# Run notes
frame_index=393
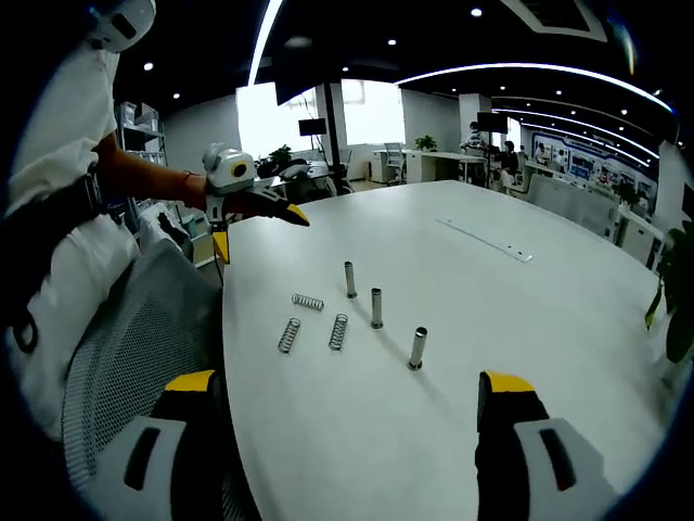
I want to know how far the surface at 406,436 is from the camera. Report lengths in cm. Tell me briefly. 16.5 centimeters, roughly.
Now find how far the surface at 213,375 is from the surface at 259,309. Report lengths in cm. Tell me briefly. Straight line: 26.2 centimeters.
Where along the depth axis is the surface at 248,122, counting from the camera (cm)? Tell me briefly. 344.7 centimeters from the camera.
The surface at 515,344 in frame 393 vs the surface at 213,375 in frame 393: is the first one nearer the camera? No.
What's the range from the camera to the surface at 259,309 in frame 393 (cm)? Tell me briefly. It's roughly 34.1 centimeters from the lens.
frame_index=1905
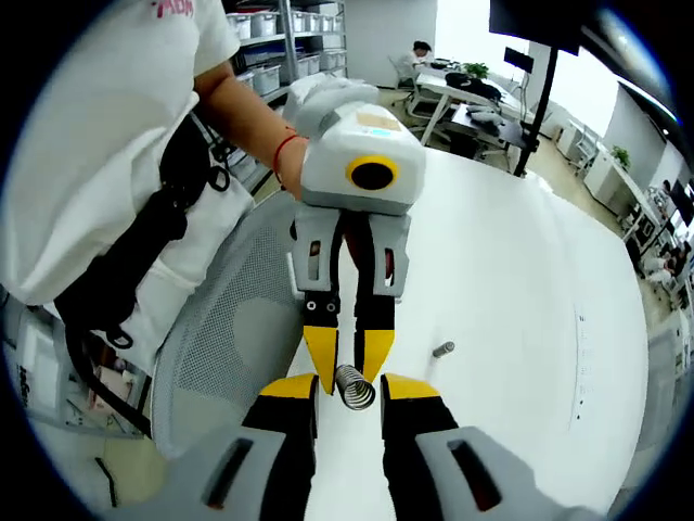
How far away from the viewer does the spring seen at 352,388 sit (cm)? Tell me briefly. About 11.0 centimeters.
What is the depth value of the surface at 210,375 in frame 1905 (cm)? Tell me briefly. It's roughly 24.6 centimeters from the lens.
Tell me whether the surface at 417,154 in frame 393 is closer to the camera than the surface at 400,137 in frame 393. Yes.
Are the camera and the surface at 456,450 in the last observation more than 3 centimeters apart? Yes.
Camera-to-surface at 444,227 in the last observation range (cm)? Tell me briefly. Close to 45.4 centimeters.
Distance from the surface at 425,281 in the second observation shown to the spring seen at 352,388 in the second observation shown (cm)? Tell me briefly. I'd say 30.9 centimeters.
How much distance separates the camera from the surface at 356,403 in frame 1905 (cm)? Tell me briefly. The surface at 356,403 in frame 1905 sits about 10.5 centimeters away.
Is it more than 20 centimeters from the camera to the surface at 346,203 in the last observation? No.
